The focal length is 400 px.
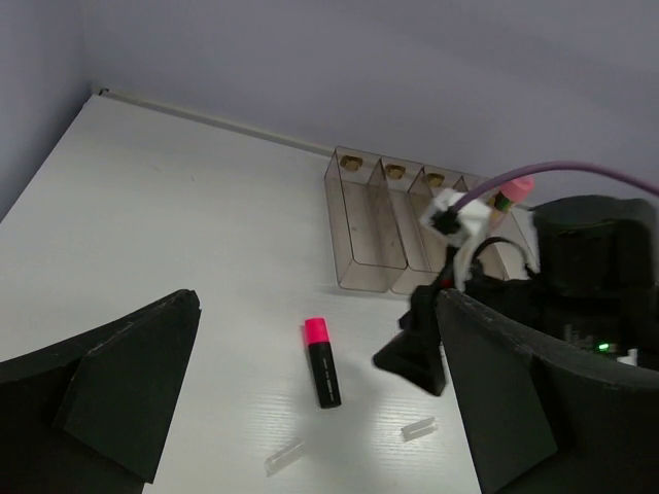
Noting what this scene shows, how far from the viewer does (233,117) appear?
2.307ft

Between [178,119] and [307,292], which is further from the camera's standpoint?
[178,119]

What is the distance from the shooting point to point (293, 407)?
427mm

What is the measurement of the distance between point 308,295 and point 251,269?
8.0 centimetres

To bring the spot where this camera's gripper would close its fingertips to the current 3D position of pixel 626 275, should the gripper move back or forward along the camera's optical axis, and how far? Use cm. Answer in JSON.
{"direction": "forward", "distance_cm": 10.7}

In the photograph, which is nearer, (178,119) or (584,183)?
(178,119)

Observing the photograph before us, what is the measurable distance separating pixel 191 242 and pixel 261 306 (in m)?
0.123

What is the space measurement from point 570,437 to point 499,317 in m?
0.045

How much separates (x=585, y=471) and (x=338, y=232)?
0.520 metres

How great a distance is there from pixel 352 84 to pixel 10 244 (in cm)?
51.8

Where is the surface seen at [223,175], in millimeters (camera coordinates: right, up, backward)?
(-163, 116, -603)

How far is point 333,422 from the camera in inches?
16.93

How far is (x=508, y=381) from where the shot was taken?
0.092m

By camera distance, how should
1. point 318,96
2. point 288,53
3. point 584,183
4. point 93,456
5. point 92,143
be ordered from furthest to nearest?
point 584,183
point 318,96
point 288,53
point 92,143
point 93,456

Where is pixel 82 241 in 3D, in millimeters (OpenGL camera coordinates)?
(-289, 13, -463)

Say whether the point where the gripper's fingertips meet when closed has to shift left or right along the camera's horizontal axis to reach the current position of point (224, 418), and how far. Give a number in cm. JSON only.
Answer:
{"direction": "left", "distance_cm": 10.1}

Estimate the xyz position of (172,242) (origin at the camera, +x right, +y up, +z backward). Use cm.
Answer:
(-20.0, 1.3, -50.2)

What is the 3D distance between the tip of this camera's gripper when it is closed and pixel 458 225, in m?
0.195

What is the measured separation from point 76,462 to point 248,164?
59.1 centimetres

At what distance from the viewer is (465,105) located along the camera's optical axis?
2.254 feet

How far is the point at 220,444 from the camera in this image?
0.382 m

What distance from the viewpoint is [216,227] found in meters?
0.538

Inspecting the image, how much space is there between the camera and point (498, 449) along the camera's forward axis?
0.320ft

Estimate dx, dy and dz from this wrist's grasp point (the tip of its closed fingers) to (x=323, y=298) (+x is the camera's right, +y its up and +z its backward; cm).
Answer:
(-0.5, -4.4, -37.5)

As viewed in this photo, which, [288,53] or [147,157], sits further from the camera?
[288,53]

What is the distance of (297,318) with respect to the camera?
0.494m

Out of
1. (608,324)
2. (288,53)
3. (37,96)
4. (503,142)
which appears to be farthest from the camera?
(503,142)
